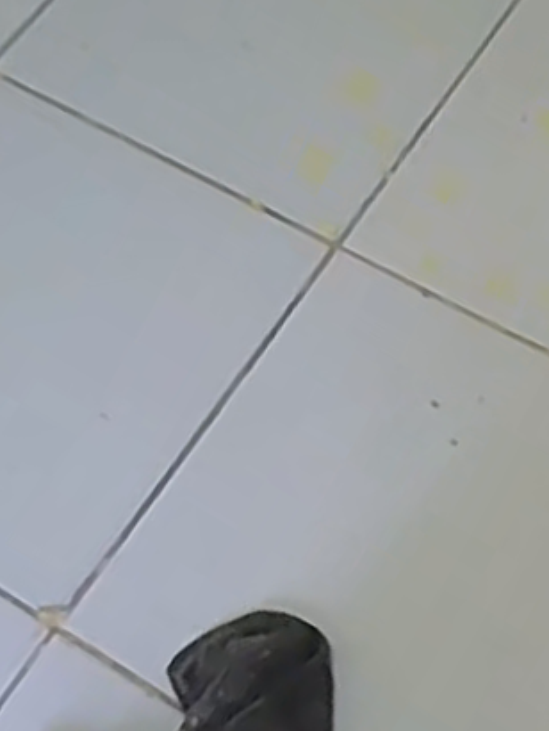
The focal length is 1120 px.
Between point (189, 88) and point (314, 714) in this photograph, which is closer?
point (314, 714)

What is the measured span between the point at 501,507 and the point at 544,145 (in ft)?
0.83

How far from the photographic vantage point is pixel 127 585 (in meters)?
0.65

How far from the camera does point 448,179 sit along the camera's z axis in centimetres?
74.5

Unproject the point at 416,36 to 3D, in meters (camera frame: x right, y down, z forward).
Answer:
(0.098, -0.225, 0.791)

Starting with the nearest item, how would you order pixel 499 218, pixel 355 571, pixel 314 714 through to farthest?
pixel 314 714
pixel 355 571
pixel 499 218

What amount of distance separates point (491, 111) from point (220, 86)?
0.607ft

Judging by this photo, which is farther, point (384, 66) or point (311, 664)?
point (384, 66)

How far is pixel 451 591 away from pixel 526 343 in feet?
0.53

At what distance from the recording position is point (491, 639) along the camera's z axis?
611 millimetres

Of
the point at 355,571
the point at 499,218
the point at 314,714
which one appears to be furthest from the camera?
the point at 499,218

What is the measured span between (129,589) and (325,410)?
157 millimetres

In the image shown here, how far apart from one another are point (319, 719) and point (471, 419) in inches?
7.96

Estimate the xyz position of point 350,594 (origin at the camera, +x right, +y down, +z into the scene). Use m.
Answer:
(0.043, 0.131, 0.635)

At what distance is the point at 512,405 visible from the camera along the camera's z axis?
669 millimetres

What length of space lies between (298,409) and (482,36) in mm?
305

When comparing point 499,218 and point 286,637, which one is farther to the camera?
point 499,218

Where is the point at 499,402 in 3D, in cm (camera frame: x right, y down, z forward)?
(13.6, 2.2, 67.1)

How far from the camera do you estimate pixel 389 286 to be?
717mm

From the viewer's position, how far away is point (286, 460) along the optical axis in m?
0.67

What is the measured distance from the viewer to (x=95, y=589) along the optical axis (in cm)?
64.8

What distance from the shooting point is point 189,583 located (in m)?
0.64

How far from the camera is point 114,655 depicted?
637 millimetres
